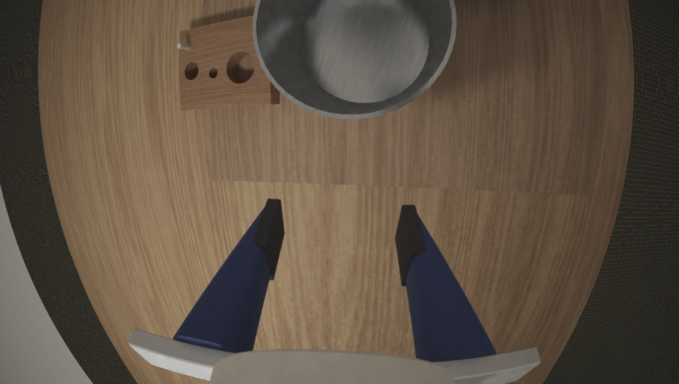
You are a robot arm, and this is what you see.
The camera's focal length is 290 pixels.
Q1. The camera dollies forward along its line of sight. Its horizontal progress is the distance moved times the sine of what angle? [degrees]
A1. 21

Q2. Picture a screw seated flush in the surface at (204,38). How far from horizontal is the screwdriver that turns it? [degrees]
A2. 90

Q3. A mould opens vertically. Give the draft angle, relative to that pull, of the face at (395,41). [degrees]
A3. 90

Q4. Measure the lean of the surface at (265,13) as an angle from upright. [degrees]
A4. 2

